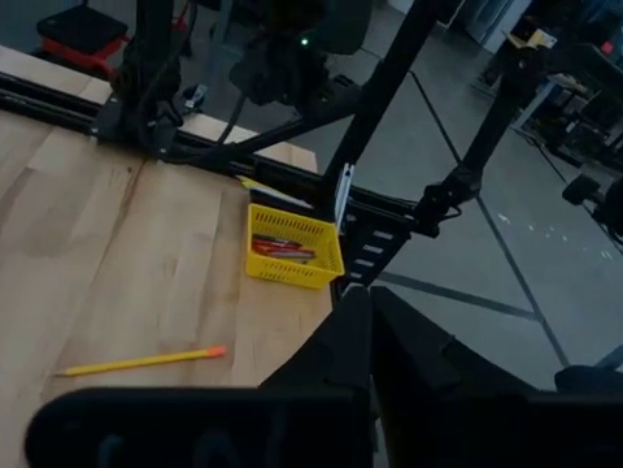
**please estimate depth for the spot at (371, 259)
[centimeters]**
94.7 centimeters

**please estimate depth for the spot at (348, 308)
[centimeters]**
9.0 centimeters

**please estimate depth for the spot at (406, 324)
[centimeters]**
8.0 centimeters

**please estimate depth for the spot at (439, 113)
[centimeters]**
424.3 centimeters

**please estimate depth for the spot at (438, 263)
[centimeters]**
239.2 centimeters

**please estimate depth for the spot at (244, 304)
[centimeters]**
60.5 centimeters

